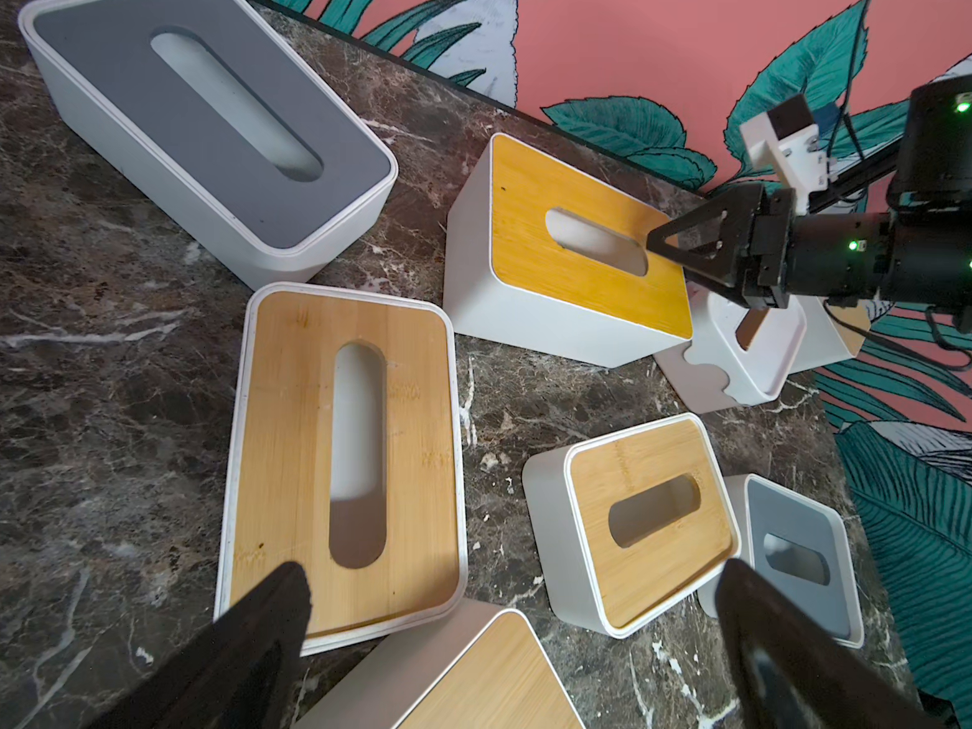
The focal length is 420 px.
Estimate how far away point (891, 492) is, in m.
0.64
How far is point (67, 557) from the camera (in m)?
0.21
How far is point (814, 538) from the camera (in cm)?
44.2
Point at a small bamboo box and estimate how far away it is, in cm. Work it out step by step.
Location: (346, 486)
Edges: (229, 462), (461, 485)
Span in the image = √((461 − 229)² + (485 − 462)²) = 233 px
Real span ≈ 12.3 cm
Depth = focal length × real span / span in the image = 420 × 12.3 / 233 = 22.2 cm
